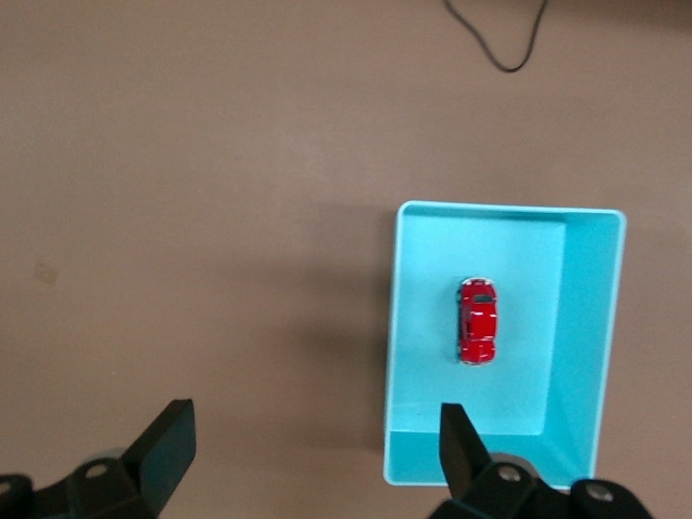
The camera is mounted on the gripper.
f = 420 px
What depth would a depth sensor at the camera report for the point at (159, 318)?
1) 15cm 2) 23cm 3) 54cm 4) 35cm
3
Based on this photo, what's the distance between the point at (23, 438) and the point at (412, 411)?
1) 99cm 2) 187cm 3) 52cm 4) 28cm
3
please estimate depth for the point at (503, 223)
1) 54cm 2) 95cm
1
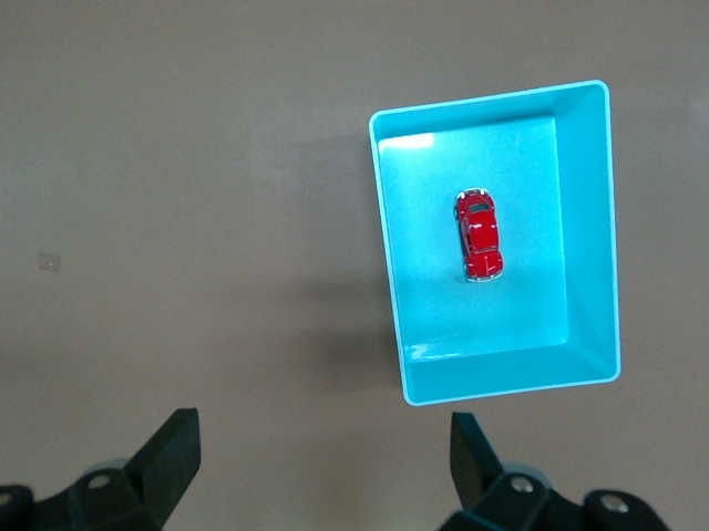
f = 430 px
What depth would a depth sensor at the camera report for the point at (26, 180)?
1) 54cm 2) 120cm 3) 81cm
1
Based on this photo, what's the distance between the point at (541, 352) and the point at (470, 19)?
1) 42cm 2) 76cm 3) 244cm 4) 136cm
1
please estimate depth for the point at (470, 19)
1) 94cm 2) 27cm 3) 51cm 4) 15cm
3
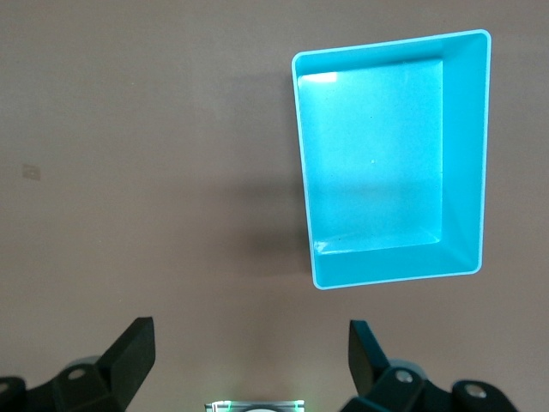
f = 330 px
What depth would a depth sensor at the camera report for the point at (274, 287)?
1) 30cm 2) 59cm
2
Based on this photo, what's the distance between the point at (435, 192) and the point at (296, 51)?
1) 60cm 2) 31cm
2
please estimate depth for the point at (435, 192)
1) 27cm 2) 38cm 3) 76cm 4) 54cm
4
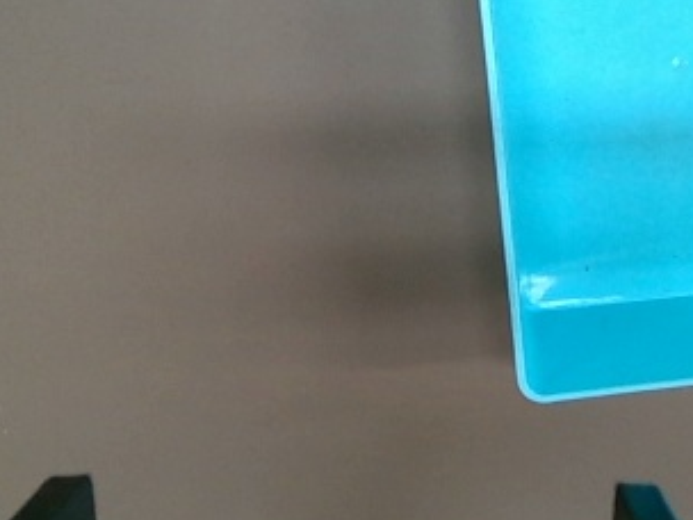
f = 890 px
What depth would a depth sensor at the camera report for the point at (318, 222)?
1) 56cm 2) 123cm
1
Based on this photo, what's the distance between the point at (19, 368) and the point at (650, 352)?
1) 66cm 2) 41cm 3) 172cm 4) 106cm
2
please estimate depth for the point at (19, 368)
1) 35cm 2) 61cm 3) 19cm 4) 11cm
2
